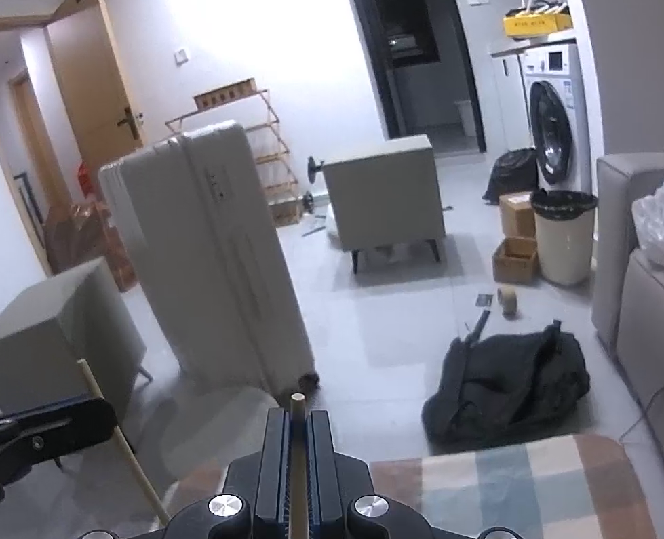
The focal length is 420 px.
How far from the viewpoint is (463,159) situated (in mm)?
3227

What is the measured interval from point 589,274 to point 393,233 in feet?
2.55

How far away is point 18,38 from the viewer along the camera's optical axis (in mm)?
2504

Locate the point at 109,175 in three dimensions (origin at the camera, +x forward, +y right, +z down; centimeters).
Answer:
(86.5, -51.3, -23.4)

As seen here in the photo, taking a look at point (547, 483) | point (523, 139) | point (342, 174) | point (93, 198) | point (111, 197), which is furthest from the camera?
point (93, 198)

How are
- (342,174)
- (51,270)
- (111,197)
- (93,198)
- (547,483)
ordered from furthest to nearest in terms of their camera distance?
1. (93,198)
2. (51,270)
3. (342,174)
4. (111,197)
5. (547,483)

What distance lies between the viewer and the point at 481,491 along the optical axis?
0.39 meters

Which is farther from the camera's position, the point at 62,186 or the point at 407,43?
the point at 407,43

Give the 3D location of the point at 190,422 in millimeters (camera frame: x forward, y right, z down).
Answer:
(834, -307, 333)

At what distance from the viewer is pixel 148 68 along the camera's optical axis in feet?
8.22

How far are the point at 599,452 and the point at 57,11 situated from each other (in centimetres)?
348.7

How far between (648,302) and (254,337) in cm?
89.2

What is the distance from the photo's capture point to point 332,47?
2.37 meters

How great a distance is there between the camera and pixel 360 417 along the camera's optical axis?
100.6cm

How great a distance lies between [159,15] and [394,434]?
2.90 metres

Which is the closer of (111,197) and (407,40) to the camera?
(111,197)

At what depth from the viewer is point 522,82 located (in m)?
2.25

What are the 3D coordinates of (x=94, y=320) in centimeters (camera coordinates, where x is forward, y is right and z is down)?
(100.6, -64.6, 12.7)

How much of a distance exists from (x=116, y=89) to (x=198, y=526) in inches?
108.26

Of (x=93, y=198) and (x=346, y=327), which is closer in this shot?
(x=346, y=327)

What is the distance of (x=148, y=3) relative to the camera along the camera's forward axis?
228.9cm

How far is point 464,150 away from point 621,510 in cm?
356.1

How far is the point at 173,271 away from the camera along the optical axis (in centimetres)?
84.1
